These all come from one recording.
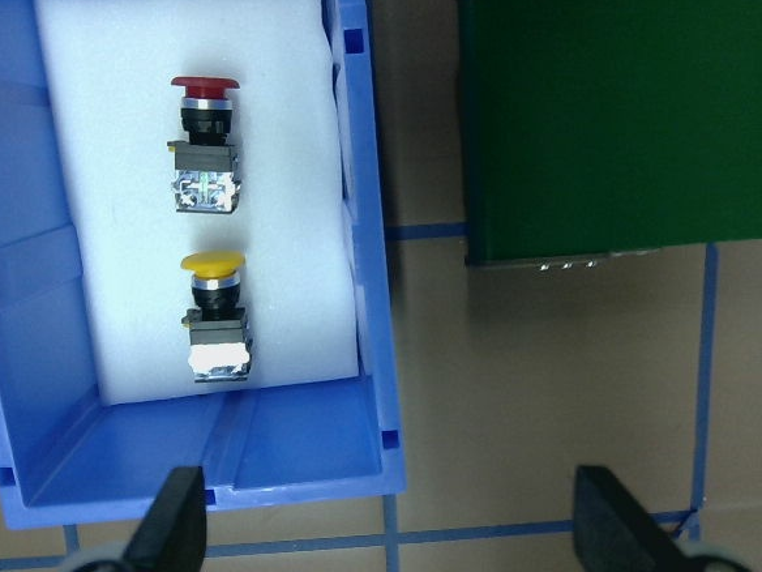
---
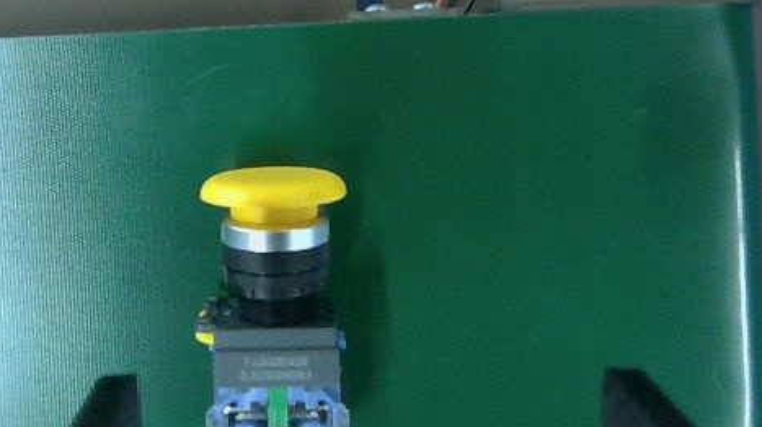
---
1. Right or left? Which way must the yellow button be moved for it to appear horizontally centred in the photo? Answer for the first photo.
right
